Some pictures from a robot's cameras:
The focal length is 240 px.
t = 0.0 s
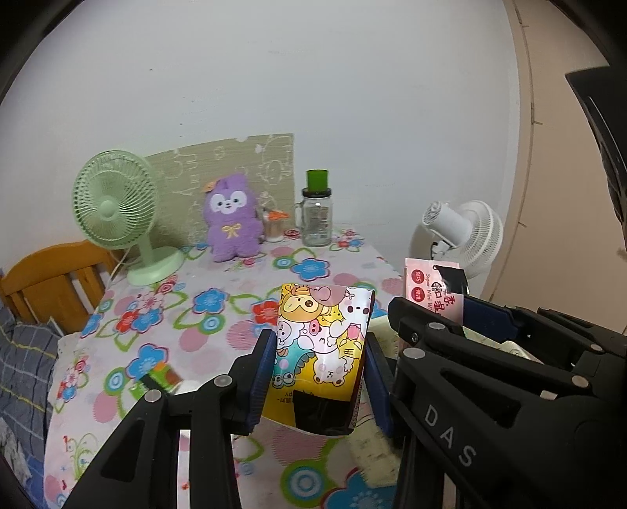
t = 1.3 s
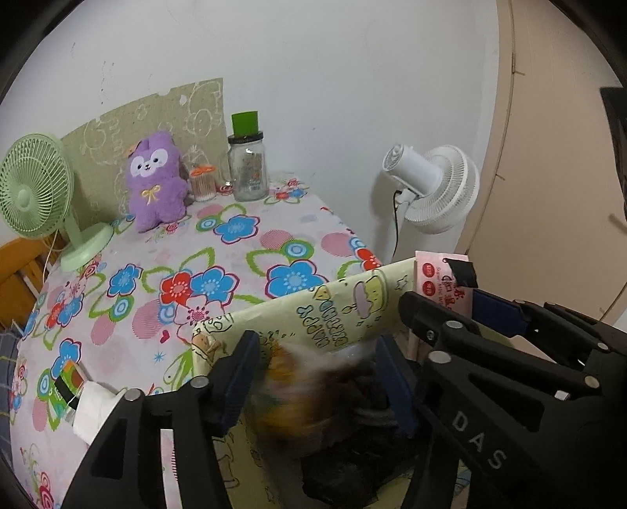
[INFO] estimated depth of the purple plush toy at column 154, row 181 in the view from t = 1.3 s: 38cm
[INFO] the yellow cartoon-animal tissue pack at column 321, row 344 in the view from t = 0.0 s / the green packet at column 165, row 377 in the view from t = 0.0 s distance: 27cm
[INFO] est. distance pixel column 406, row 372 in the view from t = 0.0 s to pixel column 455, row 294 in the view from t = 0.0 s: 9cm
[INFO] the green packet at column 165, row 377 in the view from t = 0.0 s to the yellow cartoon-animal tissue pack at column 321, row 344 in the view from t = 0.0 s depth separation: 14cm
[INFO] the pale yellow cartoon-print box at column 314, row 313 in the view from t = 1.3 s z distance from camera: 17cm
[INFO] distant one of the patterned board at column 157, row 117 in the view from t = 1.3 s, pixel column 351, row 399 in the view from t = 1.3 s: the patterned board at column 157, row 117 in the view from t = 1.3 s
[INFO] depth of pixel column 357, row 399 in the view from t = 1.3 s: 16cm
